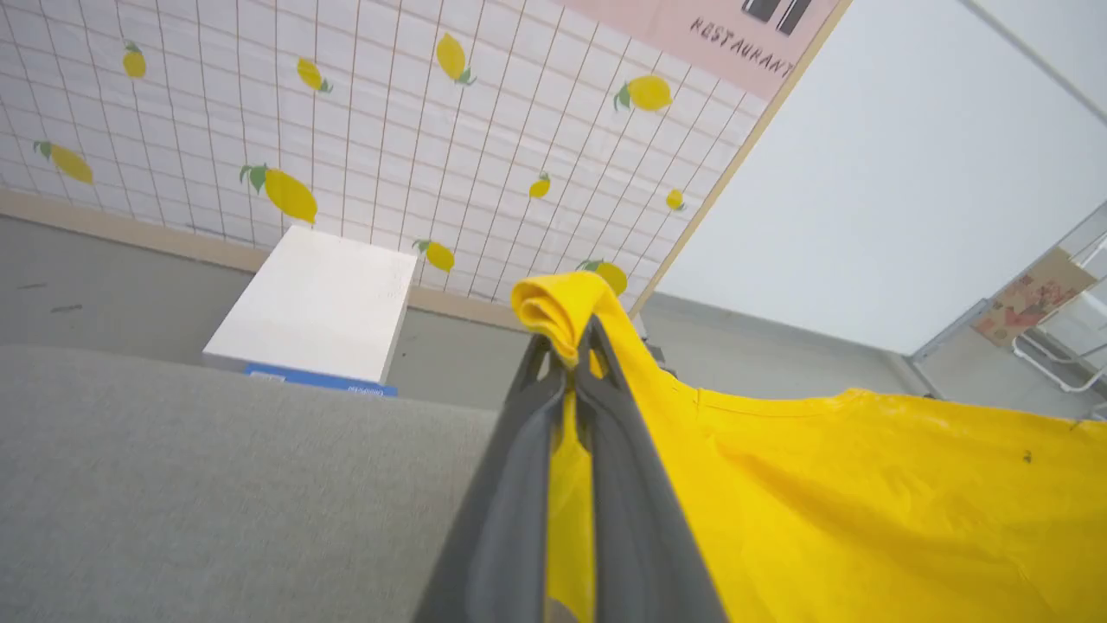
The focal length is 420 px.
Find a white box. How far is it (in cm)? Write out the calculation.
Location: (316, 304)
Endpoints: (241, 293), (400, 325)
Span in pixels = sqrt((400 - 241)^2 + (325 - 293)^2) = 162 px
Real span: about 23.4 cm
Distance from the camera = focal length * real span / span in pixels = 420 * 23.4 / 162 = 60.7 cm
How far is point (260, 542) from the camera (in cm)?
24.0
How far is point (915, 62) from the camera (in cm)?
78.9
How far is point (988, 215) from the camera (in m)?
1.053
